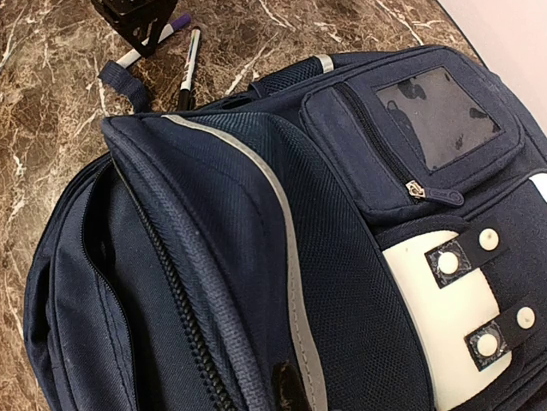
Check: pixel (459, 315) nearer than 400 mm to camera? yes
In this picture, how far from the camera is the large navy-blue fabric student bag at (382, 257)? 188 mm
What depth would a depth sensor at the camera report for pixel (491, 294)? 183 mm
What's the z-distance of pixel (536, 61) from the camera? 352 mm
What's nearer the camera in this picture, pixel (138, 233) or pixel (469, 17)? pixel (138, 233)
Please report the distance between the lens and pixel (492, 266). 191 mm
